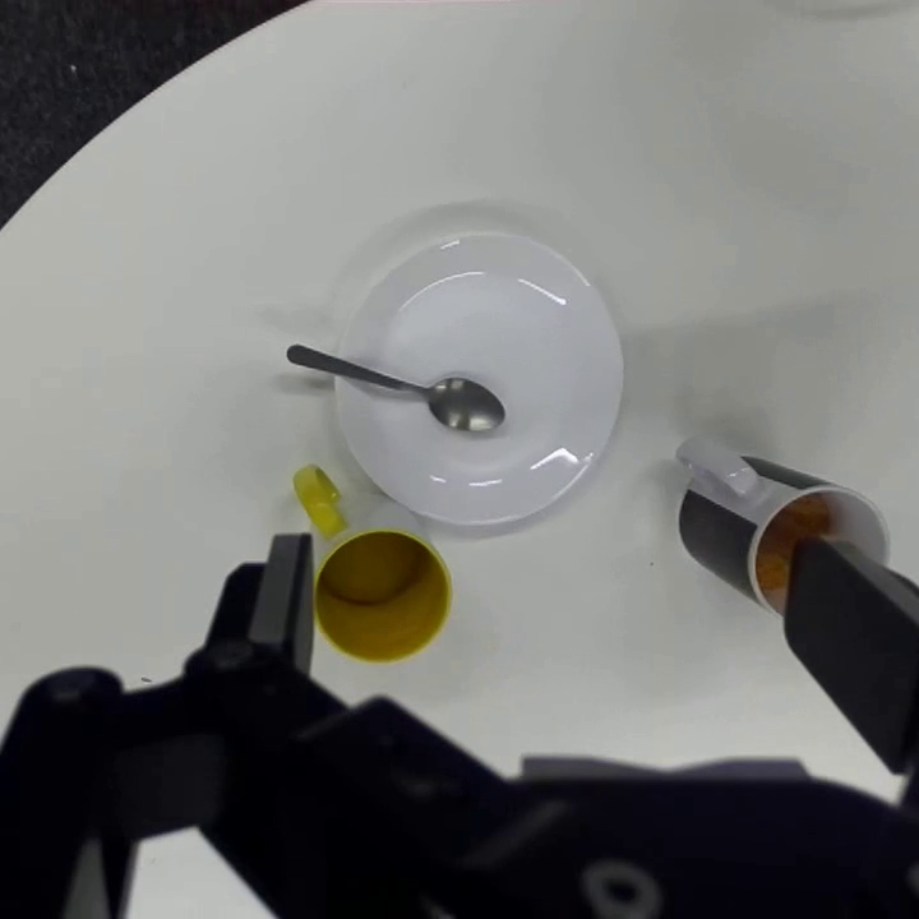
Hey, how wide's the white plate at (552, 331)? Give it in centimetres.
19.1 cm
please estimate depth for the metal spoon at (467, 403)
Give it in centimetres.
57.6 cm
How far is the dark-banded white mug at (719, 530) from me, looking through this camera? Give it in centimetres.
55.5 cm
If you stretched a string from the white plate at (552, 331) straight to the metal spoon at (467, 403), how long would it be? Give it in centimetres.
7.3 cm
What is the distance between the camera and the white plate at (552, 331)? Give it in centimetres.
57.4 cm
